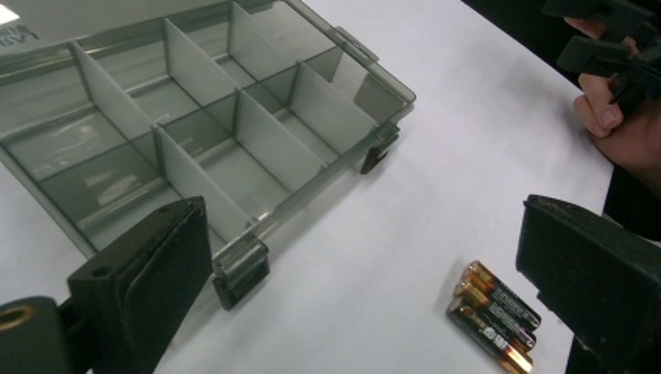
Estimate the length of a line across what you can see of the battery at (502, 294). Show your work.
Physical size ≈ 5.2 cm
Edges: (466, 267), (539, 323)
Size in the image = √((539 - 466)² + (323 - 267)²) = 92 px
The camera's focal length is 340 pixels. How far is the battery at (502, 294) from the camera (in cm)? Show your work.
Distance from the camera = focal length × physical size / size in the image = 340 × 5.2 / 92 = 19.2 cm
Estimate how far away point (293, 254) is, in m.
0.186
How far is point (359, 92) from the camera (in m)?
0.254
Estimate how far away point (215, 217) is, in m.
0.164
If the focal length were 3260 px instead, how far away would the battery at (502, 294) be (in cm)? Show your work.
Distance from the camera = focal length × physical size / size in the image = 3260 × 5.2 / 92 = 184.3 cm
